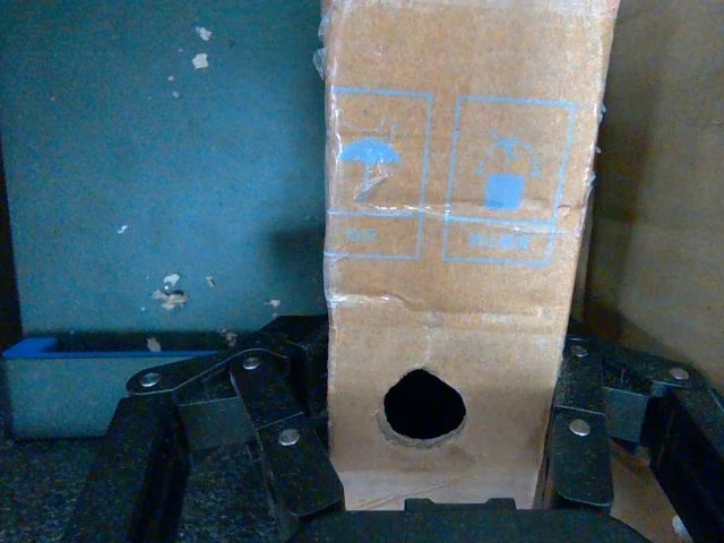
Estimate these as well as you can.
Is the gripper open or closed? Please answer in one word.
Open

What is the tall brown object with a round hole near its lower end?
A cardboard box

How far does the camera sit from the spot located at (x=450, y=226)?
Approximately 3.8 inches.

Can you tell if point (x=528, y=60) is closer to the camera than point (x=201, y=381)?
Yes.

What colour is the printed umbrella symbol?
The printed umbrella symbol is blue.

Estimate the true distance between the spot located at (x=450, y=226) and point (x=201, y=381).
Roughly 2.5 inches in a straight line.

